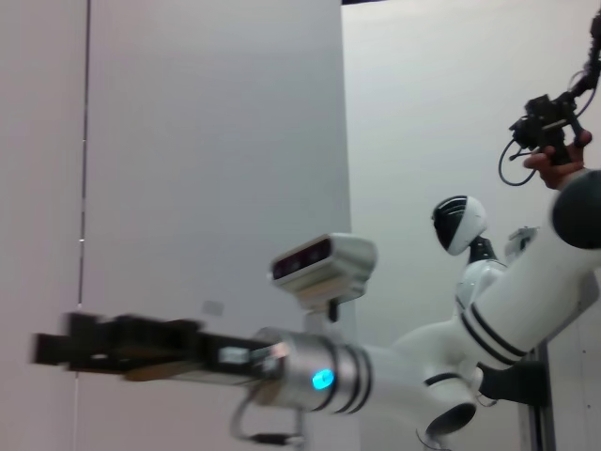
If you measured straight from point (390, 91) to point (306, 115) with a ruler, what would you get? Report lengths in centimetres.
226
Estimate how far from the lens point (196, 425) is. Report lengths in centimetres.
79
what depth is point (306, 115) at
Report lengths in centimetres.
86
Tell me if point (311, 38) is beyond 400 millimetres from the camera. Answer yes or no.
Yes
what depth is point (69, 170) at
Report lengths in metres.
0.84
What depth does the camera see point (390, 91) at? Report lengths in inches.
118
